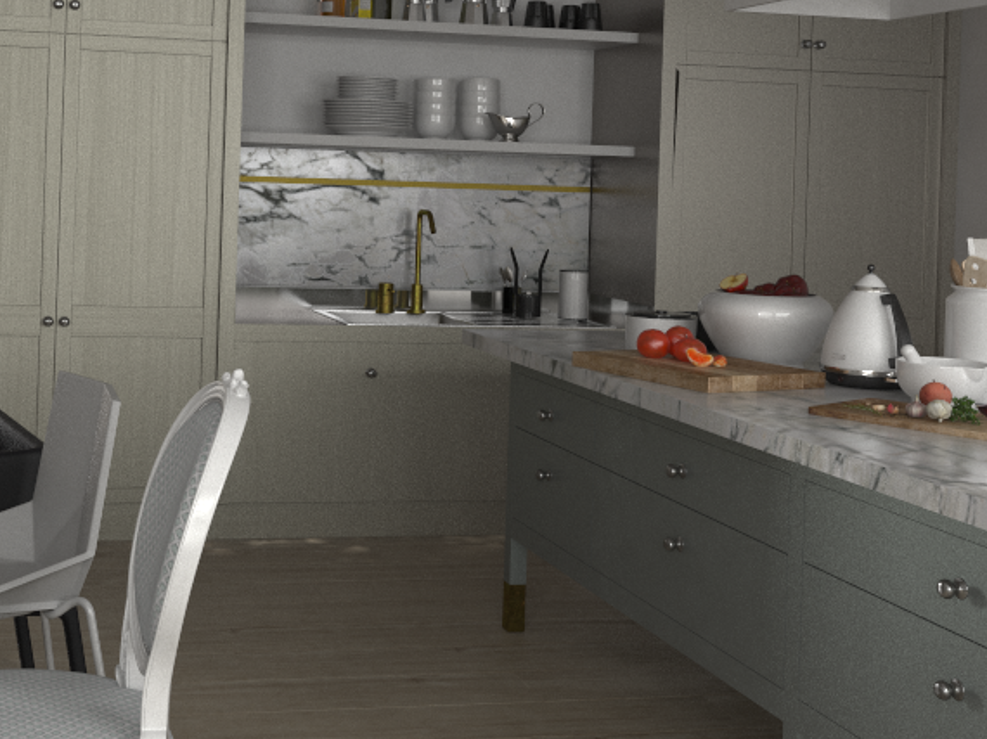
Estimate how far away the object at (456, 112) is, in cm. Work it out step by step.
Edge pixels: (414, 106), (499, 106)
Real span ≈ 28.5 cm
Apparent span = 499 - 414 = 85 px
Focal length ≈ 1540 px
Distance = focal length · real span / apparent span = 1540 · 28.5 / 85 = 516.4 cm
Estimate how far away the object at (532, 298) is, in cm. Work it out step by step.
Edge pixels: (501, 285), (588, 285)
Real span ≈ 28.5 cm
Apparent span = 588 - 501 = 87 px
Distance = focal length · real span / apparent span = 1540 · 28.5 / 87 = 504.5 cm
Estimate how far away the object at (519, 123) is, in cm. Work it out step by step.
Edge pixels: (486, 118), (544, 108)
Real span ≈ 19.1 cm
Apparent span = √((544 - 486)² + (118 - 108)²) = 59 px
Distance = focal length · real span / apparent span = 1540 · 19.1 / 59 = 498.5 cm
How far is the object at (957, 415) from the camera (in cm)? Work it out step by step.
Edge pixels: (843, 402), (978, 412)
Real span ≈ 22.3 cm
Apparent span = √((978 - 843)² + (412 - 402)²) = 135 px
Distance = focal length · real span / apparent span = 1540 · 22.3 / 135 = 254.4 cm
